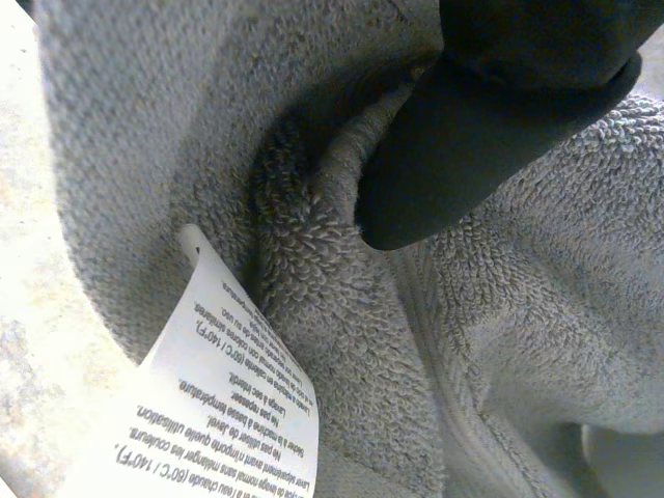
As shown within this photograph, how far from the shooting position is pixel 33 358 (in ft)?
1.985

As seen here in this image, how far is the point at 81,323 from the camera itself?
0.626 meters

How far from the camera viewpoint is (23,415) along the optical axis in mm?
594

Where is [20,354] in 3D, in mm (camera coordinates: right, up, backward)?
(-466, -152, -601)

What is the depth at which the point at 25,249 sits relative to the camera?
61.6cm

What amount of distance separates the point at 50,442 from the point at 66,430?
1.02 inches

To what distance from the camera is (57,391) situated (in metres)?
0.609

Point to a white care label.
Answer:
(222,414)

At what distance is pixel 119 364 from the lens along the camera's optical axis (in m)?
0.637

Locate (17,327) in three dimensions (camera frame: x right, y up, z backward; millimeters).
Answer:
(-472, -112, -603)

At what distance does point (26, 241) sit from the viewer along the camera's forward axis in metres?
0.616

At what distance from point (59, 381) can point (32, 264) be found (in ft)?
0.602

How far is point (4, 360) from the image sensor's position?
0.595 meters
